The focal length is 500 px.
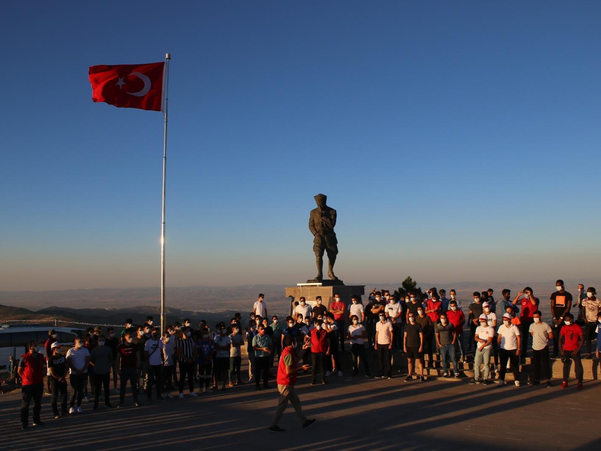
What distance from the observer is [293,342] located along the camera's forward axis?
8.84 metres

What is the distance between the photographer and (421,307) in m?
13.6

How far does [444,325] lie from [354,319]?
225 centimetres

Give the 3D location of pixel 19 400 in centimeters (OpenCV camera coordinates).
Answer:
(-687, 428, 1236)

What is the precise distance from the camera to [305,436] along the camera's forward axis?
26.2ft

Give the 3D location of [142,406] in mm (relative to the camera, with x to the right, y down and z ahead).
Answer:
(-3397, 3898, 10830)

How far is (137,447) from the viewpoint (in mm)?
7818

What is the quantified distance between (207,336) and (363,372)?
444cm

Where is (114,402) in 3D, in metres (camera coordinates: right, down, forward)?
(-4.19, 4.01, 11.38)

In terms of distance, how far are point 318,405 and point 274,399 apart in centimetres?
127

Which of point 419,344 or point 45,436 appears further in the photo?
point 419,344

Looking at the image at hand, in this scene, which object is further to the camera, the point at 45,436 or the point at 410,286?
the point at 410,286

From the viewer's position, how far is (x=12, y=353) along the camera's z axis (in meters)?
22.3

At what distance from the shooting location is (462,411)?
9.07 metres

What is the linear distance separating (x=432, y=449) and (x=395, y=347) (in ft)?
25.6

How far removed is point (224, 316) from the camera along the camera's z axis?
251 ft

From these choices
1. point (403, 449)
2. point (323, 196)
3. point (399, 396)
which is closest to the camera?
point (403, 449)

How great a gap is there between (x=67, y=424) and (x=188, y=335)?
303 cm

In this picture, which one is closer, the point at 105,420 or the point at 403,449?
the point at 403,449

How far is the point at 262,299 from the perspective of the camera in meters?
16.4

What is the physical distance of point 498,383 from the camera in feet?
37.1

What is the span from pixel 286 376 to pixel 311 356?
528cm

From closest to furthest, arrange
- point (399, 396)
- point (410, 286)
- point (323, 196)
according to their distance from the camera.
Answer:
point (399, 396)
point (323, 196)
point (410, 286)
